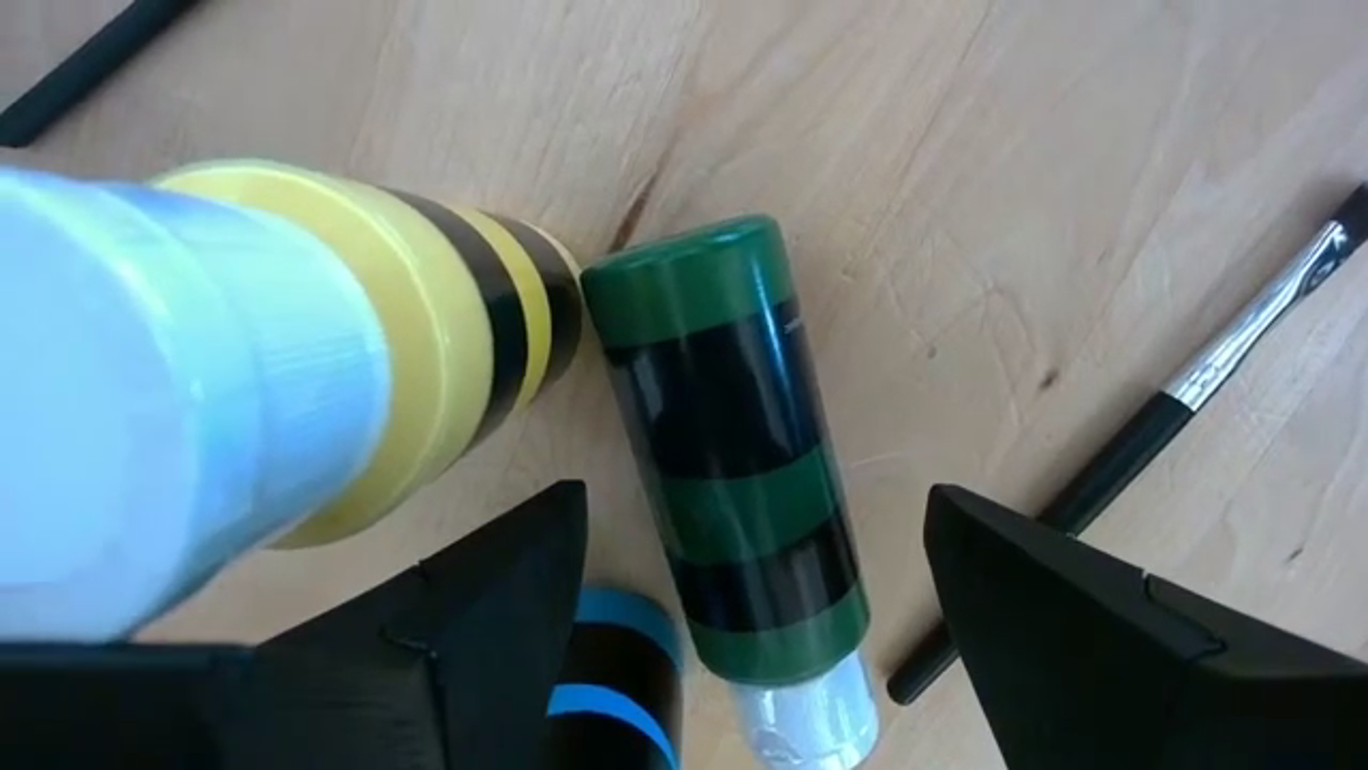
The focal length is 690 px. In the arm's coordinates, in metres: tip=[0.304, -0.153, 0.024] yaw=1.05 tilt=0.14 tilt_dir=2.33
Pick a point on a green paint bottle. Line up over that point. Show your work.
Green paint bottle: pixel (734, 463)
Going straight down, the gripper lands at: (754, 512)
Gap right in the image ≈ -0.004 m
Gap up in the image ≈ 0.008 m
Image right, in the arm's axes = (cos(yaw), sin(yaw)) = (cos(1.05), sin(1.05)) = (0.498, 0.867)
Image up, in the arm's axes = (-sin(yaw), cos(yaw)) = (-0.867, 0.498)
Move = gap right × image right + gap up × image up = -0.004 × (0.498, 0.867) + 0.008 × (-0.867, 0.498) = (-0.009, 0.001) m
Goal = tip + move = (0.304, -0.153) + (-0.009, 0.001) = (0.295, -0.152) m
Length of the move = √((-0.009)² + 0.001²) = 0.009 m
Lined up before moving (within 0.02 m)? 0.009 < 0.02, so yes
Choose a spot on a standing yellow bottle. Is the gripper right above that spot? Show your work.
Standing yellow bottle: pixel (377, 375)
Going straight down, the gripper lands at: (754, 512)
Gap right in the image ≈ -0.038 m
Gap up in the image ≈ 0.031 m
Image right, in the arm's axes = (cos(yaw), sin(yaw)) = (cos(1.05), sin(1.05)) = (0.498, 0.867)
Image up, in the arm's axes = (-sin(yaw), cos(yaw)) = (-0.867, 0.498)
Move = gap right × image right + gap up × image up = -0.038 × (0.498, 0.867) + 0.031 × (-0.867, 0.498) = (-0.046, -0.018) m
Goal = tip + move = (0.304, -0.153) + (-0.046, -0.018) = (0.258, -0.171) m
Length of the move = √((-0.046)² + (-0.018)²) = 0.049 m
Lined up (within 0.02 m)? 0.049 ≥ 0.02, so no
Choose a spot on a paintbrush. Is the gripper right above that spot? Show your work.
Paintbrush: pixel (1198, 386)
Going straight down, the gripper lands at: (754, 512)
Gap right in the image ≈ 0.089 m
Gap up in the image ≈ 0.015 m
Image right, in the arm's axes = (cos(yaw), sin(yaw)) = (cos(1.05), sin(1.05)) = (0.498, 0.867)
Image up, in the arm's axes = (-sin(yaw), cos(yaw)) = (-0.867, 0.498)
Move = gap right × image right + gap up × image up = 0.089 × (0.498, 0.867) + 0.015 × (-0.867, 0.498) = (0.031, 0.085) m
Goal = tip + move = (0.304, -0.153) + (0.031, 0.085) = (0.335, -0.068) m
Length of the move = √(0.031² + 0.085²) = 0.090 m
Lined up (within 0.02 m)? 0.090 ≥ 0.02, so no
